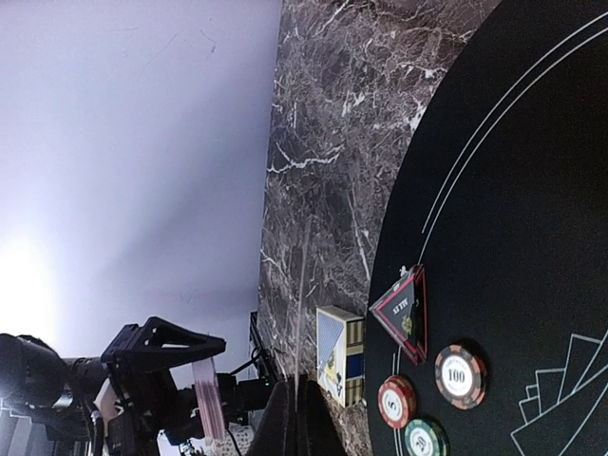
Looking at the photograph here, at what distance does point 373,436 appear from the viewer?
10.12 inches

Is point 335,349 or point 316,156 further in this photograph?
point 316,156

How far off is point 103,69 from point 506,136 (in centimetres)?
61.9

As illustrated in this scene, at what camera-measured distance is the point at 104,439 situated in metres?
0.166

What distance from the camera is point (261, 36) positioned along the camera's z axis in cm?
54.9

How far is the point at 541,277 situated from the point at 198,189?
0.580 metres

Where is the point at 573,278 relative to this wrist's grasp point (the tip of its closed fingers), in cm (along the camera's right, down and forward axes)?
(12.4, -2.9, 1.4)

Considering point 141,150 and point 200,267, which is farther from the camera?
point 200,267

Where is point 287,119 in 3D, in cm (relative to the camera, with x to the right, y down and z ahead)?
(-1.2, -16.6, 47.6)

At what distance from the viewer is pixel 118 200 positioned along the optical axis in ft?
1.839

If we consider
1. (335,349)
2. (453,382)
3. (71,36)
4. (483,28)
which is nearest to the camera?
(483,28)

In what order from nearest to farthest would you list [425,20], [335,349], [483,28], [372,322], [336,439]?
1. [336,439]
2. [483,28]
3. [425,20]
4. [372,322]
5. [335,349]

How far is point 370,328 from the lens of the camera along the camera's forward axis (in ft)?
0.890

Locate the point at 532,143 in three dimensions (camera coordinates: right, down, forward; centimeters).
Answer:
(11.7, -4.2, 12.7)

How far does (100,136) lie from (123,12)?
0.239 meters

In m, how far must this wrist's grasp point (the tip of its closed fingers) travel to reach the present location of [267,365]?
0.555

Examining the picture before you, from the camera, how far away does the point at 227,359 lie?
29.83 inches

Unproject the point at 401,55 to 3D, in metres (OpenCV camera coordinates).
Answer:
(0.083, -0.134, 0.220)

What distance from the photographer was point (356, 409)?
29.4 cm

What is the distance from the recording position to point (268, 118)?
1.995ft

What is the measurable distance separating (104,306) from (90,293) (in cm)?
4.4

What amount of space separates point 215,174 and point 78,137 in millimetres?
281

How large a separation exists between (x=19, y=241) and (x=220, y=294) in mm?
464

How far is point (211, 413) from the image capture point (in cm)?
21.2

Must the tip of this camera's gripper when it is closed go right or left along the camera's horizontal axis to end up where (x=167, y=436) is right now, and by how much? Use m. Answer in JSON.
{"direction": "left", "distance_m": 0.116}

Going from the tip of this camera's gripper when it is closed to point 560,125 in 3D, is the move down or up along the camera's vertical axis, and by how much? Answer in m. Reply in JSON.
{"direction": "up", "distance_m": 0.099}
